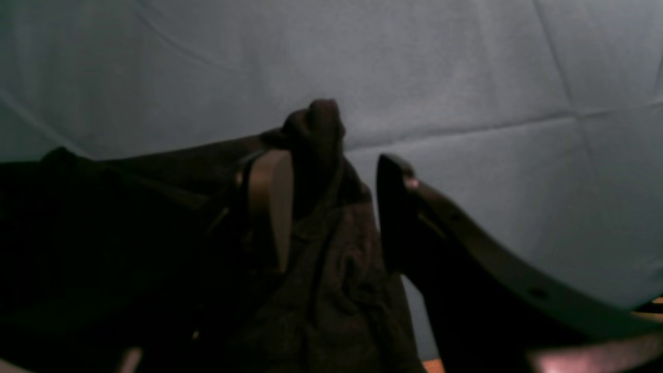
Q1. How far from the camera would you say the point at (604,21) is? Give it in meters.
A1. I'd say 0.275 m.

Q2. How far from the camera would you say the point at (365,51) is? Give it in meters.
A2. I'd say 0.261 m.

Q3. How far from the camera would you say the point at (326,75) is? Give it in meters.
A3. I'd say 0.256 m.

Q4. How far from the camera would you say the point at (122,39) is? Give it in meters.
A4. I'd say 0.256 m.

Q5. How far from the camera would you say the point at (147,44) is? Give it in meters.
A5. I'd say 0.256 m.

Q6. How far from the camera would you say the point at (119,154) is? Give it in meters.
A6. I'd say 0.237 m.

